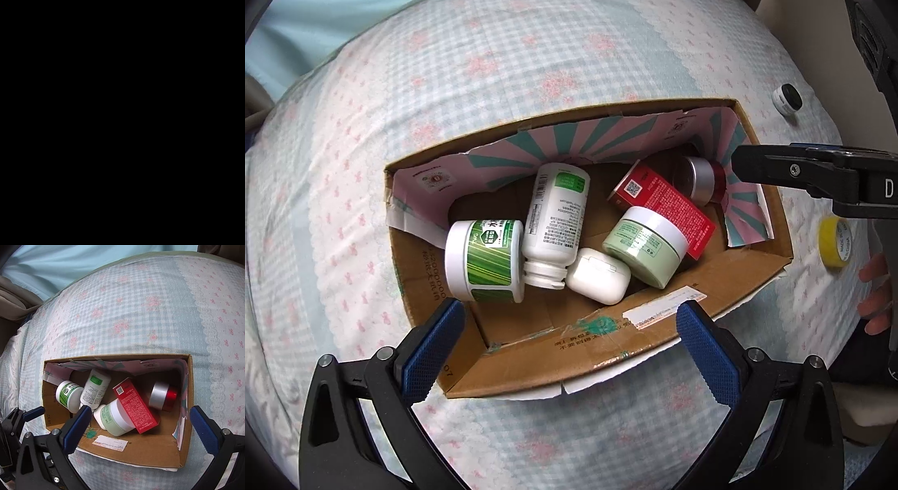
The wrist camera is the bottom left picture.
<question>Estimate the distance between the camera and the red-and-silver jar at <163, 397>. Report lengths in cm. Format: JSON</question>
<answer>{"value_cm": 18.1}</answer>
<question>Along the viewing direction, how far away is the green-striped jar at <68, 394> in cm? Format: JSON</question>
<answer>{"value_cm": 22.0}</answer>
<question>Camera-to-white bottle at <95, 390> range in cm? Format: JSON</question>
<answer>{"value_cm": 22.9}</answer>
